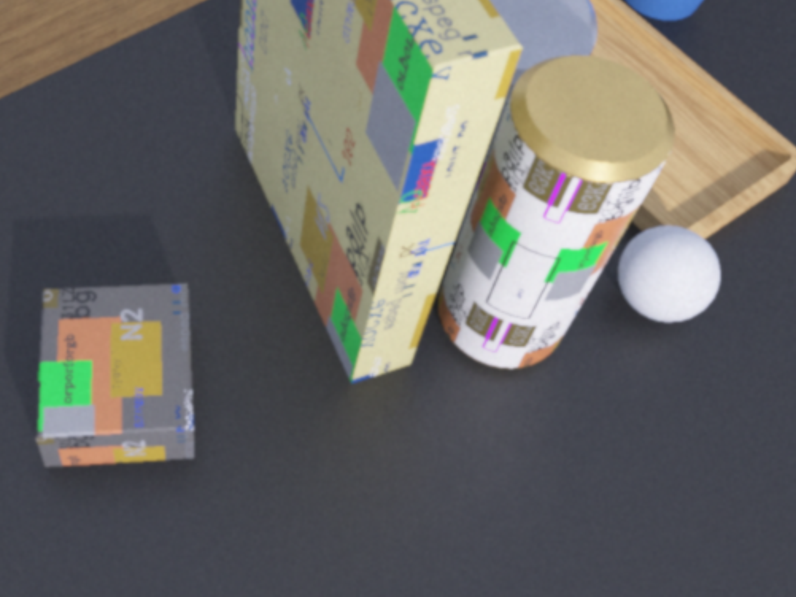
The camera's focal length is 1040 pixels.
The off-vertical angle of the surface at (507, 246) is 0 deg.
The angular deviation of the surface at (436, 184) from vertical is 0 deg.
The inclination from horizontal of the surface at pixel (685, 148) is 0 deg.
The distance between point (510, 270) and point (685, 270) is 0.091 m.
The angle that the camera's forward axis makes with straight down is 32 deg.
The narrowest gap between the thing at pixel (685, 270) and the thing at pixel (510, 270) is 0.023 m.
